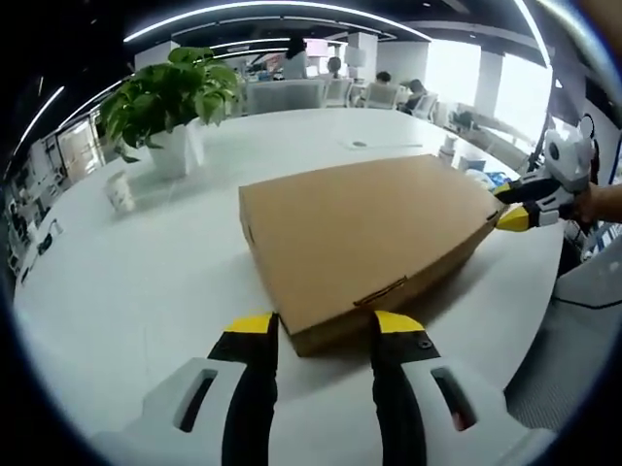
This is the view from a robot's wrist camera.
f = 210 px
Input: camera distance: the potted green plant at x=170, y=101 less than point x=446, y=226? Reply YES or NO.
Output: NO
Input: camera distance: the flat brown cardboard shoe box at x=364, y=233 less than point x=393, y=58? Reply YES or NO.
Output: YES
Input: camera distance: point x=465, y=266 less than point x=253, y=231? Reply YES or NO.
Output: NO
